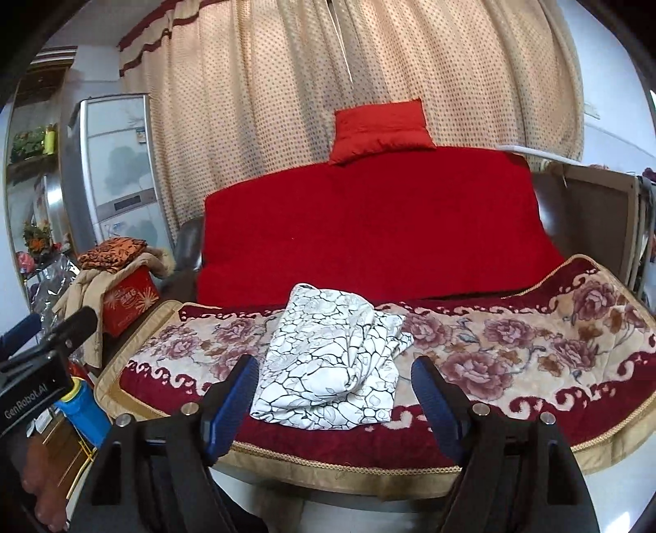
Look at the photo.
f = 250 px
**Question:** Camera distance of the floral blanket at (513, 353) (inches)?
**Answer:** 16.1 in

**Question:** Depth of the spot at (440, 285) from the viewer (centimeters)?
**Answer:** 70.4 cm

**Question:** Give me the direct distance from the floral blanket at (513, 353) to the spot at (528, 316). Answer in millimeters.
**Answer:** 173 mm

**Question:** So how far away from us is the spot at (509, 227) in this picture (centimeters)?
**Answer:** 65.3 cm

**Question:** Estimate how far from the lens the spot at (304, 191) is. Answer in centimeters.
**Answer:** 89.9 cm

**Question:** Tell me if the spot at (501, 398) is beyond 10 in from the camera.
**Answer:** yes

